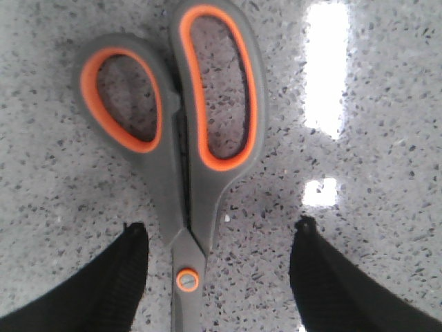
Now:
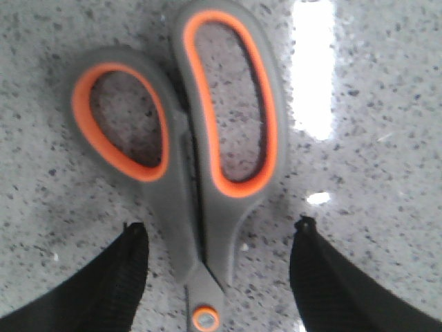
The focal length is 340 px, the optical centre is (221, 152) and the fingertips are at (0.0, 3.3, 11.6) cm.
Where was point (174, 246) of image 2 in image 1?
[163, 213]
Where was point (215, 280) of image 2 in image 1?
[198, 245]
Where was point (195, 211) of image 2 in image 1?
[184, 183]
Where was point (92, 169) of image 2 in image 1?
[95, 141]
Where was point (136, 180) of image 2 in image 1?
[132, 151]
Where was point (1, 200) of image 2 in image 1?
[15, 165]
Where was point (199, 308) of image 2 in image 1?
[182, 270]
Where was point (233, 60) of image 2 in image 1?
[224, 50]
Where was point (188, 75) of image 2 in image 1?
[182, 61]
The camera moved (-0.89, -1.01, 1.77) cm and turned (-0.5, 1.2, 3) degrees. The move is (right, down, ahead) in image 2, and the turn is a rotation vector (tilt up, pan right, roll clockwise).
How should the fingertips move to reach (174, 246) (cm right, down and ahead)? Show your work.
Match in image 1: (163, 213)
Lens distortion: small
Corrected for the turn = (163, 213) rotated by (0.5, -1.2, -3) degrees = (159, 213)
Shift in y = 213 - 246 = -33 px
Pixels from centre = 213 - 152 = 61 px
Depth = (focal length * move down - pixels from centre * move ahead) / shift = (340 * (-1.01) - 61 * 1.77) / (-33) = (-343.4 - 107.97) / (-33) = -451.37 / (-33) = 13.7 cm
Right of the camera = (x - centre x) * depth / focal length = (174 - 221) * 13.7 / 340 = -1.9 cm
Down from the camera = (y - centre y) * depth / focal length = (246 - 152) * 13.7 / 340 = 3.8 cm
From the fingertips = (right, down, depth) - fingertips = (-1.9, 3.8, 13.7) - (0.0, 3.3, 11.6) = (-1.9, 0.5, 2.1) cm
If I closed now, would that point be between the fingertips? no
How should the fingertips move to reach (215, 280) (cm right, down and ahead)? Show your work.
Match in image 1: (198, 245)
Lens distortion: small
Corrected for the turn = (198, 245) rotated by (0.5, -1.2, -3) degrees = (196, 243)
Shift in y = 243 - 280 = -37 px
Pixels from centre = 243 - 152 = 91 px
Depth = (focal length * move down - pixels from centre * move ahead) / shift = (340 * (-1.01) - 91 * 1.77) / (-37) = (-343.4 - 161.07) / (-37) = -504.47 / (-37) = 13.6 cm
Right of the camera = (x - centre x) * depth / focal length = (215 - 221) * 13.6 / 340 = -0.2 cm
Down from the camera = (y - centre y) * depth / focal length = (280 - 152) * 13.6 / 340 = 5.1 cm
From the fingertips = (right, down, depth) - fingertips = (-0.2, 5.1, 13.6) - (0.0, 3.3, 11.6) = (-0.2, 1.8, 2.0) cm
If I closed now, would that point be between the fingertips? no
